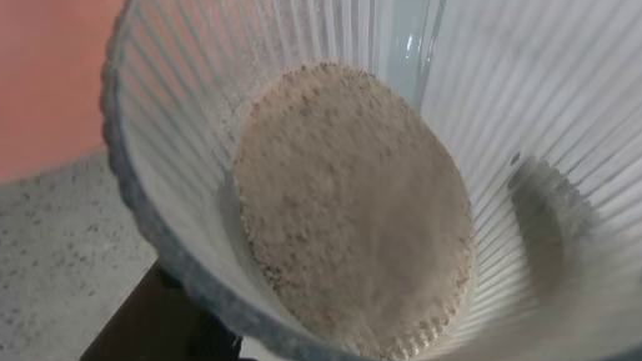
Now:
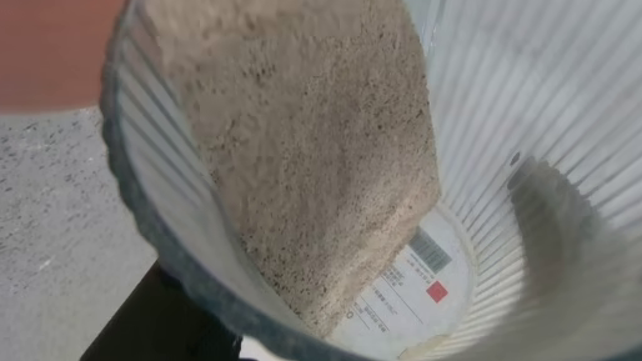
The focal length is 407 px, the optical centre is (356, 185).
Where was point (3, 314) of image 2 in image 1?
out of view
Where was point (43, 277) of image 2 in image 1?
out of view
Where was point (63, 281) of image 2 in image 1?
out of view
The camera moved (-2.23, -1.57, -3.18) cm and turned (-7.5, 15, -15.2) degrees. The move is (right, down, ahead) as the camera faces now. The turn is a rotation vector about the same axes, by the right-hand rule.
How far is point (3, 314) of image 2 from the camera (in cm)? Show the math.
Same point in image 1: out of view, so can't triangulate
Estimated depth ≈ 28.7 cm
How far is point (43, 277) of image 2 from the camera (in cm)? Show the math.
Same point in image 1: out of view, so can't triangulate
Estimated depth ≈ 29.6 cm
